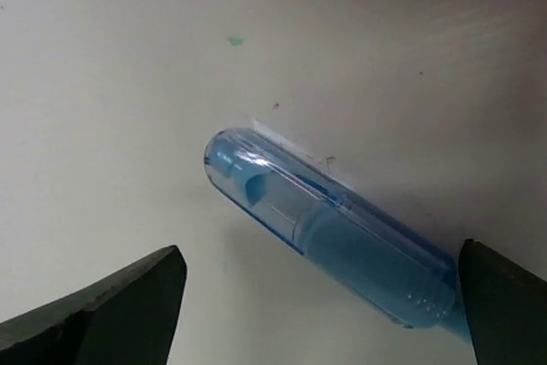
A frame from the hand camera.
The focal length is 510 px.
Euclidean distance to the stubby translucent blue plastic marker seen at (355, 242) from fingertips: 1.1 cm
